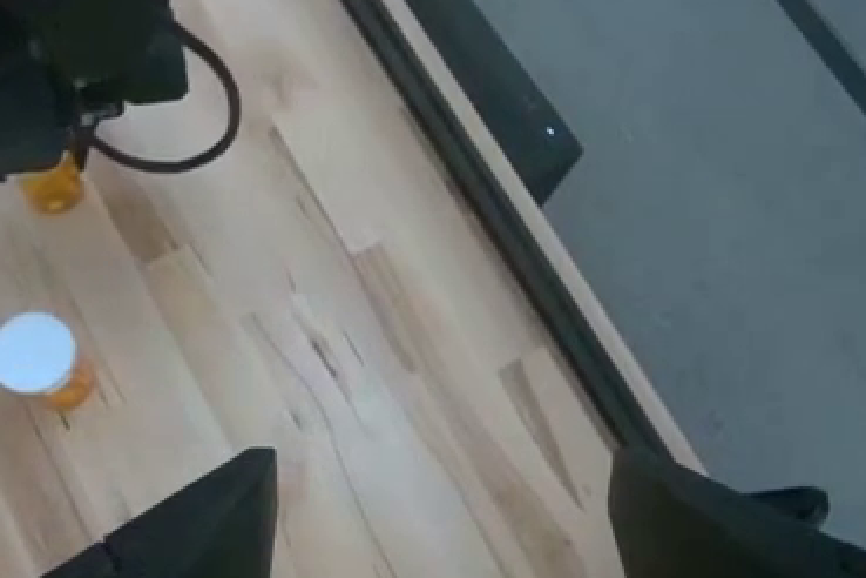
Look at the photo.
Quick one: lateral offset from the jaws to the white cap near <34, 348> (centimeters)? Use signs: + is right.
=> -19.4
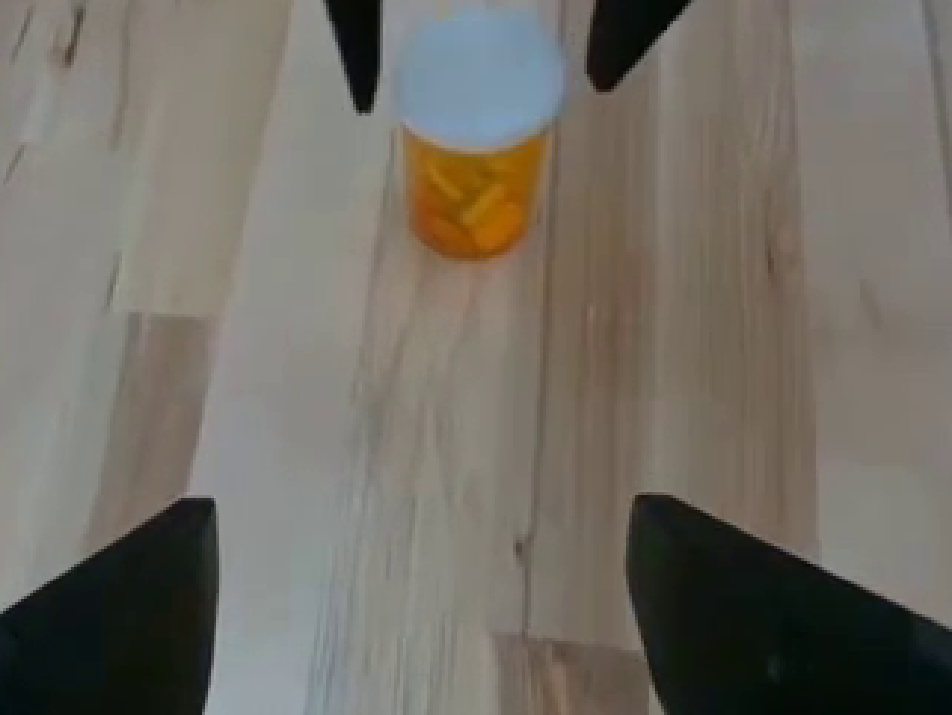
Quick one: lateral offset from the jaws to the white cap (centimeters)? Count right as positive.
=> 2.4
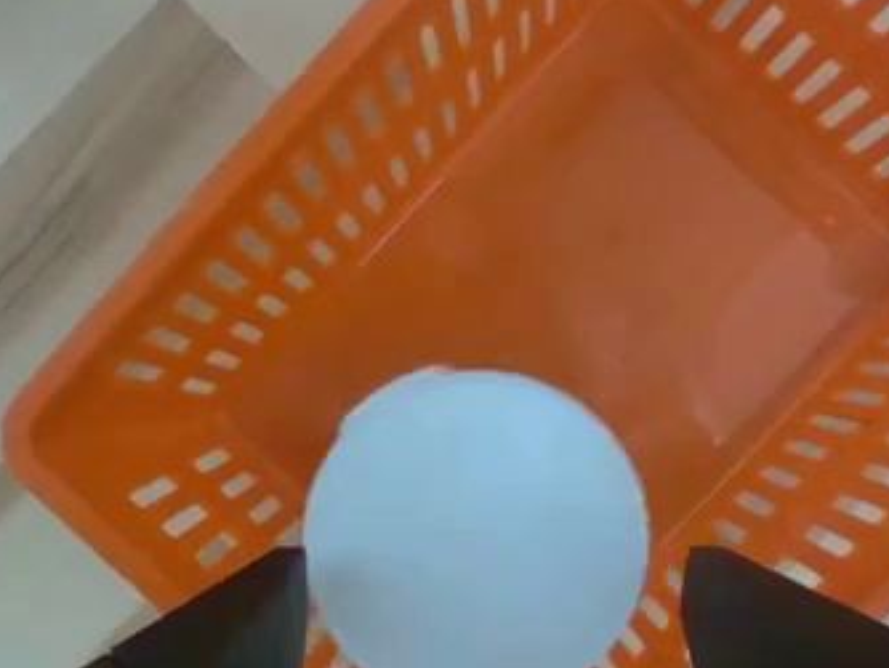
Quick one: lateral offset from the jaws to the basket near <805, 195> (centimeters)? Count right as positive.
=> 6.8
